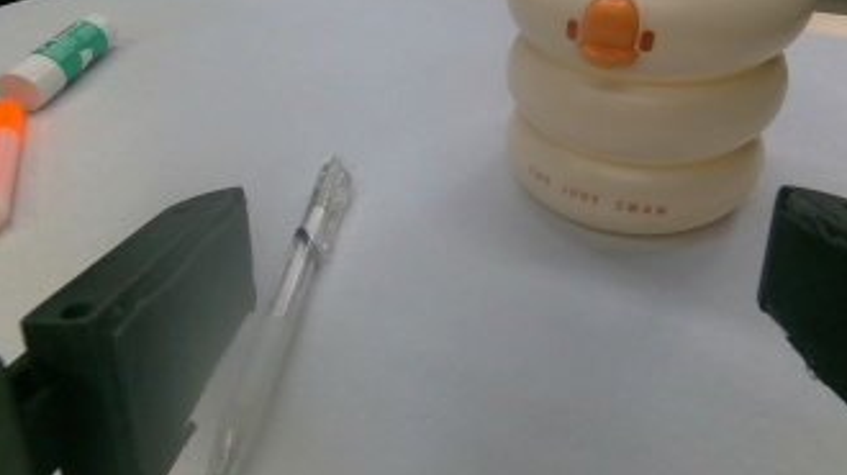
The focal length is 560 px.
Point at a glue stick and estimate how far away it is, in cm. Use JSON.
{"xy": [39, 75], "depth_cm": 32.1}
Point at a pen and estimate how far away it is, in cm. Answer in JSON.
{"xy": [314, 234], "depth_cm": 22.3}
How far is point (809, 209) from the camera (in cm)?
8.1
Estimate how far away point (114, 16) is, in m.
0.45
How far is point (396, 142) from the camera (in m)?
0.28
